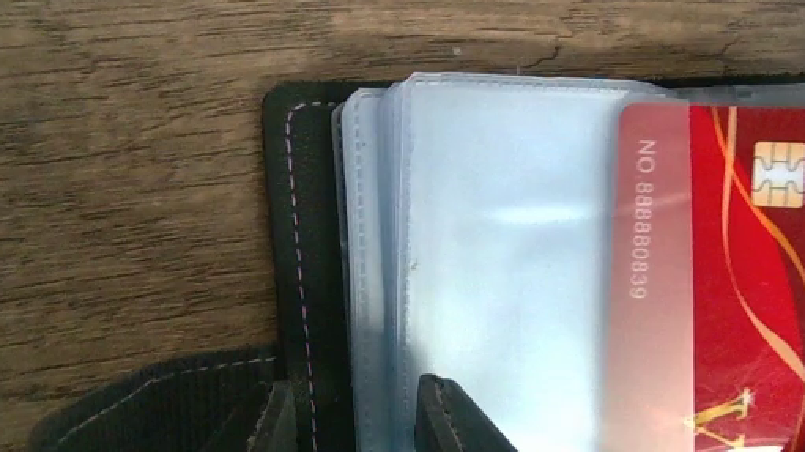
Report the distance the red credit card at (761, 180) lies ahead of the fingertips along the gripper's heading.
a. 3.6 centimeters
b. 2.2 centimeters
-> b
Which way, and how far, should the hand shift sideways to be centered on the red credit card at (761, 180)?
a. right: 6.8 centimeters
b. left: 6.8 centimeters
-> a
